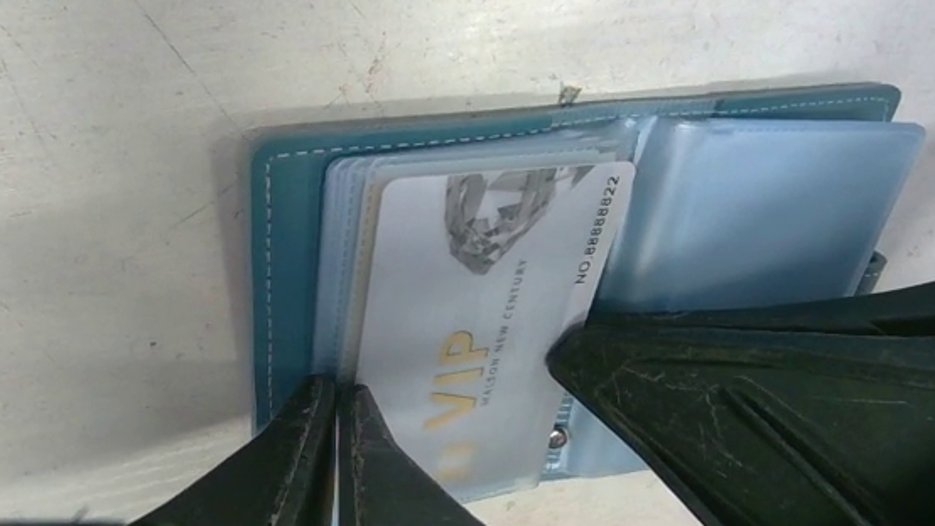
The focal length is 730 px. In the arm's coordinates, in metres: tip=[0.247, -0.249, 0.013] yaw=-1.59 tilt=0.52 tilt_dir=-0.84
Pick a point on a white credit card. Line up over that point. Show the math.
White credit card: pixel (493, 238)
Spot straight below the gripper: (323, 376)
Error right in the picture ≈ 0.032 m
Error up in the picture ≈ 0.031 m
Picture right, in the arm's axes = (cos(yaw), sin(yaw)) = (cos(-1.59), sin(-1.59)) = (-0.019, -1.000)
Picture up, in the arm's axes = (-sin(yaw), cos(yaw)) = (1.000, -0.019)
Move = error right × picture right + error up × picture up = 0.032 × (-0.019, -1.000) + 0.031 × (1.000, -0.019) = (0.030, -0.033) m
New position = tip + move = (0.247, -0.249) + (0.030, -0.033) = (0.277, -0.282) m
Length of the move = √(0.030² + (-0.033)²) = 0.045 m
Already lined up (within 0.02 m)? 0.045 ≥ 0.02, so no
